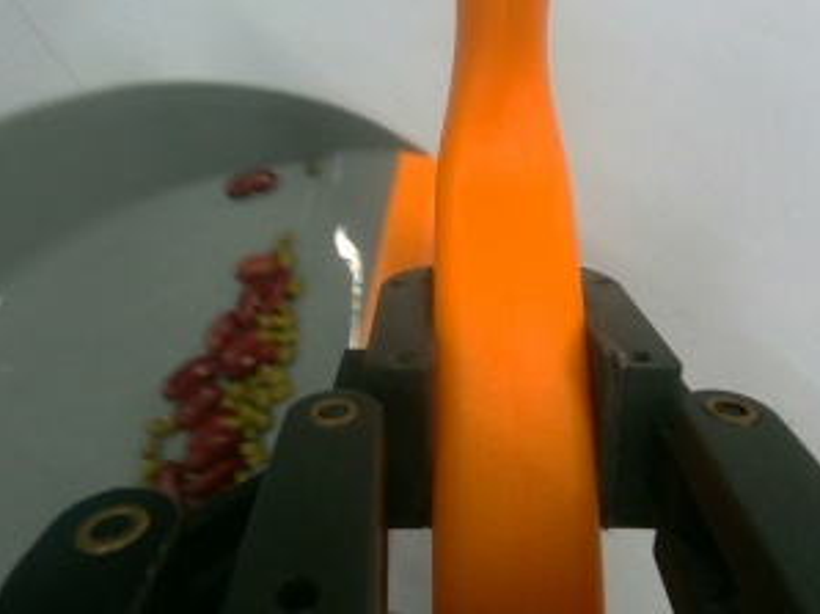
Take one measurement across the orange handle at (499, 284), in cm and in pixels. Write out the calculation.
True span ≈ 2.1 cm
Edge pixels: (435, 287), (578, 281)
Span in pixels = sqrt((578 - 435)^2 + (287 - 281)^2) = 143 px
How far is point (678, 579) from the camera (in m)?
0.071
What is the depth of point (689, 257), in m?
0.177
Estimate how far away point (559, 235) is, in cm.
9.2
